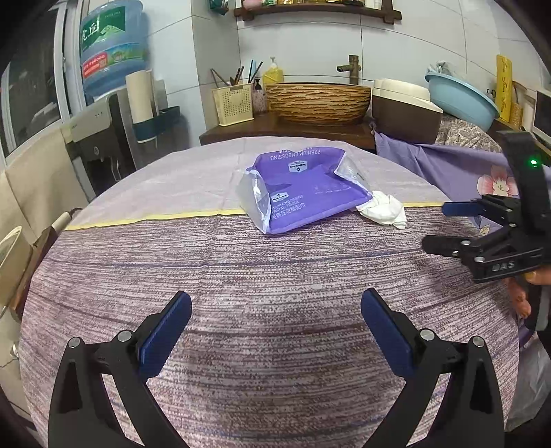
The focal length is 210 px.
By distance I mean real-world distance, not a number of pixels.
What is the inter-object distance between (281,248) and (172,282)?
12.3cm

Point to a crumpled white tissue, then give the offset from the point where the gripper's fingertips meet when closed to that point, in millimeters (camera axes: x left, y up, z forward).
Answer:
[384,208], offset (-135, 63, 109)

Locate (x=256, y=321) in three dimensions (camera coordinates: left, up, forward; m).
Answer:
(0.016, -0.075, 0.165)

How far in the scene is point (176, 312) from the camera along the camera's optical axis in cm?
8.9

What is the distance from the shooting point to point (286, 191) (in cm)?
26.2

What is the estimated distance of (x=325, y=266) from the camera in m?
0.204

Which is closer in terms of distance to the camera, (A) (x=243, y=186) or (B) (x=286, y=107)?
(A) (x=243, y=186)

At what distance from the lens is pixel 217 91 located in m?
0.625

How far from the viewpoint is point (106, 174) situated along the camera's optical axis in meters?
0.584

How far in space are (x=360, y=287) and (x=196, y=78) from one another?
0.791m

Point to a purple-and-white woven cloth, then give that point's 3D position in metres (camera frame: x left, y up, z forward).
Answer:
(275, 275), at (0.001, -0.043, 0.200)

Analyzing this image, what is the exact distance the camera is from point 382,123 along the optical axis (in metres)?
0.516

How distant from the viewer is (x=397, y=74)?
2.200ft

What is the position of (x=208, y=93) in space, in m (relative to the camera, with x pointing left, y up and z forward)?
(0.252, 0.514, 0.638)

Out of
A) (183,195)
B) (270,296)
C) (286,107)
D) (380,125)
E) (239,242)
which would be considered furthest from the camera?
(286,107)

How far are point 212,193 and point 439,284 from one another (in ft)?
1.093

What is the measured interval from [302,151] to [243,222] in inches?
4.78

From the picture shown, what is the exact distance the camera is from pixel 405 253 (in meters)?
0.211

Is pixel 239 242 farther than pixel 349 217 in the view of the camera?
No
